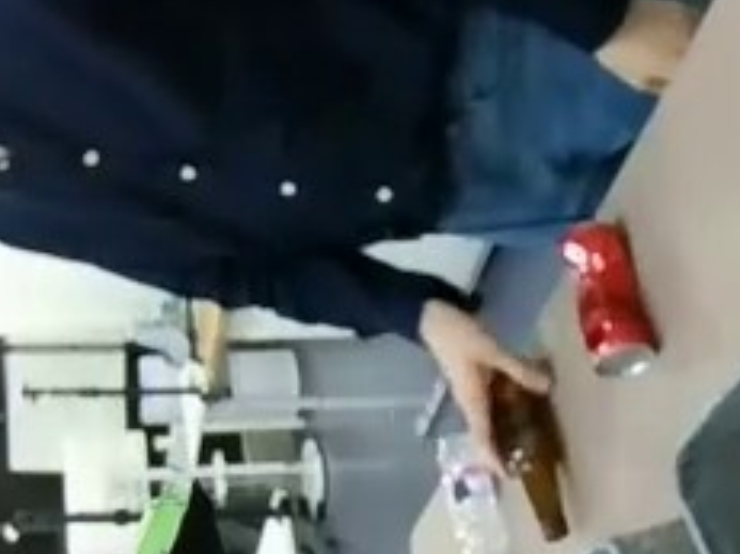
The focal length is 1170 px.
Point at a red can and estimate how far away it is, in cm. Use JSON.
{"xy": [619, 341], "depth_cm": 90.8}
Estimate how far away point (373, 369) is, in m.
4.360
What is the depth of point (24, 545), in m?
5.666
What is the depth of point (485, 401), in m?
1.117
